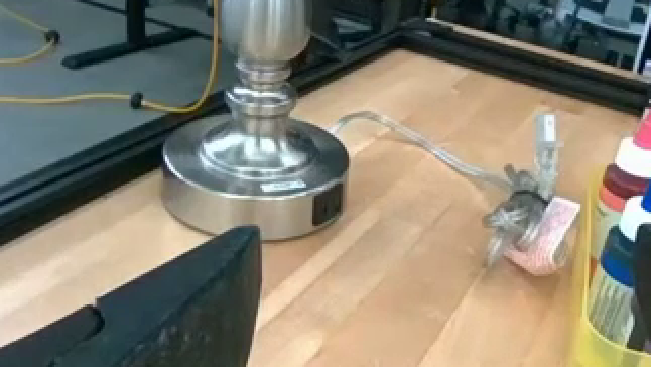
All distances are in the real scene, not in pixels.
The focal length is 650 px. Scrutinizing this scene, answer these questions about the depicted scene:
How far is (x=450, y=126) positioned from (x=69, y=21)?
266.9cm

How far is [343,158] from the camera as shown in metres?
0.450

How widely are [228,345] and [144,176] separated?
1.289ft

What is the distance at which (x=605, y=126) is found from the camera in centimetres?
65.8

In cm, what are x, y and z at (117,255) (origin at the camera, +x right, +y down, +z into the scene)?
(-11.7, 4.0, 39.0)

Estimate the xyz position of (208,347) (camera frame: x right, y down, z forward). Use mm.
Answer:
(-15, 21, 87)

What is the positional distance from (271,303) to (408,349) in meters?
0.078

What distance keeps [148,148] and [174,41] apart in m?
2.468

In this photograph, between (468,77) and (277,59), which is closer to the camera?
(277,59)

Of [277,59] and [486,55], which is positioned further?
[486,55]

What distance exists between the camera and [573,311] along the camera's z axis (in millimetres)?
373

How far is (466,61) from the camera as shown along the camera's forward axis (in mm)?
779

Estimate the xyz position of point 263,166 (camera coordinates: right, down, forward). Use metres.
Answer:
(-0.039, -0.011, 0.425)

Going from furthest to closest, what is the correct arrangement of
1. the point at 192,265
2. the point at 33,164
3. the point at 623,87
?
the point at 33,164, the point at 623,87, the point at 192,265

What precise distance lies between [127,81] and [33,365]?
2488mm

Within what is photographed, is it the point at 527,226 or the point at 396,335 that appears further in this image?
the point at 527,226

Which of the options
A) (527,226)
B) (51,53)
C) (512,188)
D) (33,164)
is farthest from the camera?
(51,53)

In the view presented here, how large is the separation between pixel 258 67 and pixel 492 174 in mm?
218

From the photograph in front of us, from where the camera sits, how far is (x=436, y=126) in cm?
60.6

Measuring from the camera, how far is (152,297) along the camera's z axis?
8.1 centimetres

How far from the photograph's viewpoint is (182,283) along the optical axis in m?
0.085

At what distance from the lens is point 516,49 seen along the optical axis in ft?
2.666

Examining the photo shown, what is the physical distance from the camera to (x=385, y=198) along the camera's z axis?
47.6cm
